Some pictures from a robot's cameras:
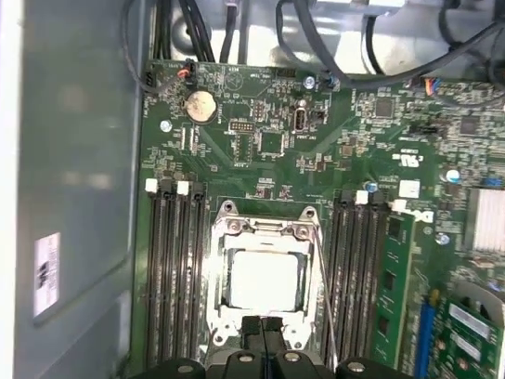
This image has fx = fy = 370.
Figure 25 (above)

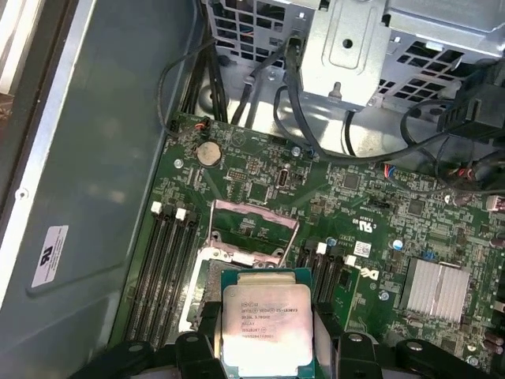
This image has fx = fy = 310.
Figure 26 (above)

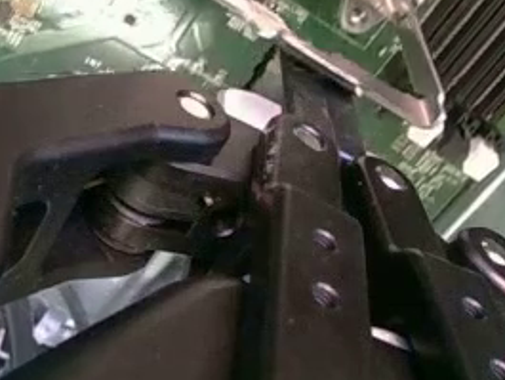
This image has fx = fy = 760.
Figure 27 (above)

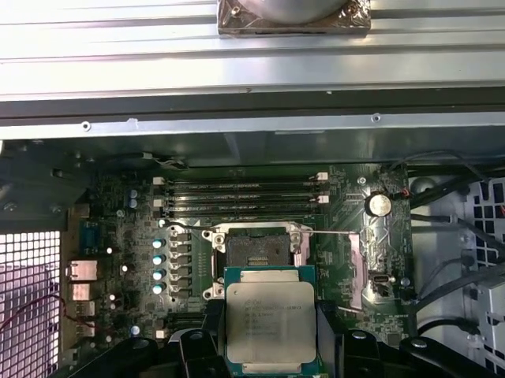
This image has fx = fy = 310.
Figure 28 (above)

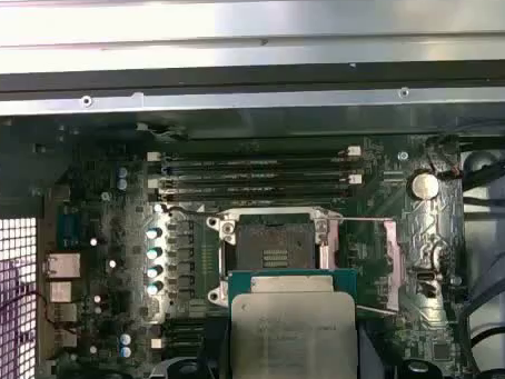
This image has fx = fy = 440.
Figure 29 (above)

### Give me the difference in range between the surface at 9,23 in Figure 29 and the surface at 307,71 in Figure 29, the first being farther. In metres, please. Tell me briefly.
Something like 0.179 m.

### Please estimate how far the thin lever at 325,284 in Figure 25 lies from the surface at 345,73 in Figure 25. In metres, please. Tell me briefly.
I'd say 0.142 m.

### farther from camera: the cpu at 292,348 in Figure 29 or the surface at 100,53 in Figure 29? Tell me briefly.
The surface at 100,53 in Figure 29 is further.

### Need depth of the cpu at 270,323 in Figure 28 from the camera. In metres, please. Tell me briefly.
It's 0.150 m away.

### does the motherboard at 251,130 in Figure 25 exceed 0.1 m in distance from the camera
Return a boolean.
true

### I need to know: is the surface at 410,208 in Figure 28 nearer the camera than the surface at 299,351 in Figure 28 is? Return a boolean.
false

